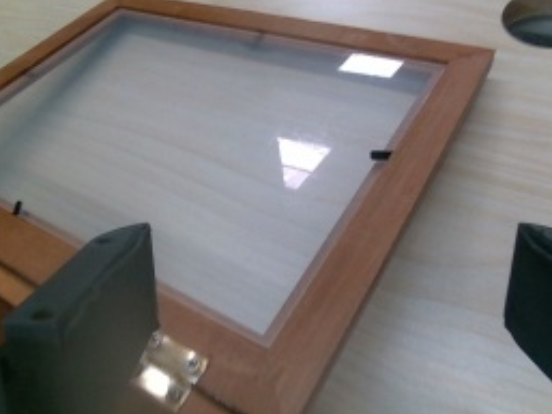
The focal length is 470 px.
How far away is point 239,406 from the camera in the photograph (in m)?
0.13

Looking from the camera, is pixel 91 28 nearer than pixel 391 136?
No

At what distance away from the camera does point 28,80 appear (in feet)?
1.05

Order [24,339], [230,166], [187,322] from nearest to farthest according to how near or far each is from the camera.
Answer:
[24,339] < [187,322] < [230,166]

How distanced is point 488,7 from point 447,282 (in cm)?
16.6

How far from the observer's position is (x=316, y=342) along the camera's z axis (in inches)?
5.44

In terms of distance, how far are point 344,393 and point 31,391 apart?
0.407ft

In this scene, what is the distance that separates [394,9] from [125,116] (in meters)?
0.17

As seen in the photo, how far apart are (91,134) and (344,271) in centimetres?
19.6

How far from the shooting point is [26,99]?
31.7cm

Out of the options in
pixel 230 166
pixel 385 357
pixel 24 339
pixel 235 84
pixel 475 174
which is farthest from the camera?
pixel 235 84

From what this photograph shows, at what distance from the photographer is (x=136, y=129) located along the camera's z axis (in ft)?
0.90

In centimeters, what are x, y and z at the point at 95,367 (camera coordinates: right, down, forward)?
(-2.9, 2.6, 7.5)

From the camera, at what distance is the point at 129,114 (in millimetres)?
281

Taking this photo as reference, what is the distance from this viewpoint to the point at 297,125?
24.4 cm

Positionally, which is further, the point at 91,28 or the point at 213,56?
the point at 91,28

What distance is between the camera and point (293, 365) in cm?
13.5

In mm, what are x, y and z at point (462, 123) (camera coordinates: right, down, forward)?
(82, -37, 203)

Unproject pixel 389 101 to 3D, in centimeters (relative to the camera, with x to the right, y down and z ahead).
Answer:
(5.8, -5.3, 23.7)

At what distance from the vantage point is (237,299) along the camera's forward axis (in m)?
0.20

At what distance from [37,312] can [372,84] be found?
213mm

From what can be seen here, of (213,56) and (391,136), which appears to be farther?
(213,56)

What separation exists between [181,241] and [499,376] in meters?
0.14
